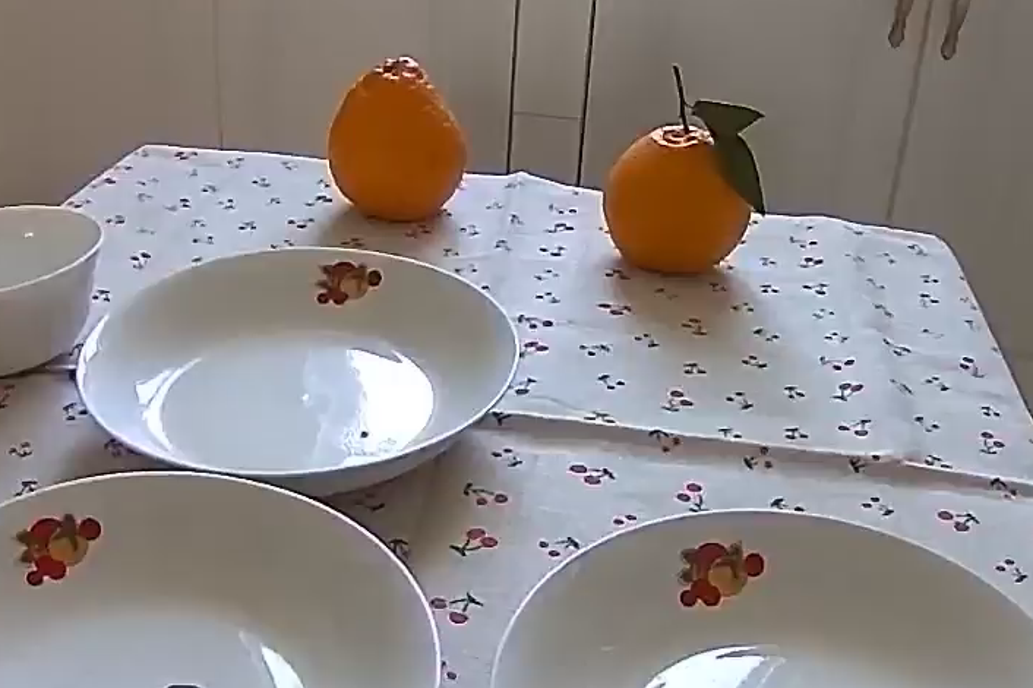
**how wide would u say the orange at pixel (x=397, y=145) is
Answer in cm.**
~8.0cm

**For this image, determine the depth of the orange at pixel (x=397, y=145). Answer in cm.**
~59.5cm

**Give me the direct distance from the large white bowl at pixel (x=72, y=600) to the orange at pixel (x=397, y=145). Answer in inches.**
~13.8in

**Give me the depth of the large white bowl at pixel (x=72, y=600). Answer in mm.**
~331mm

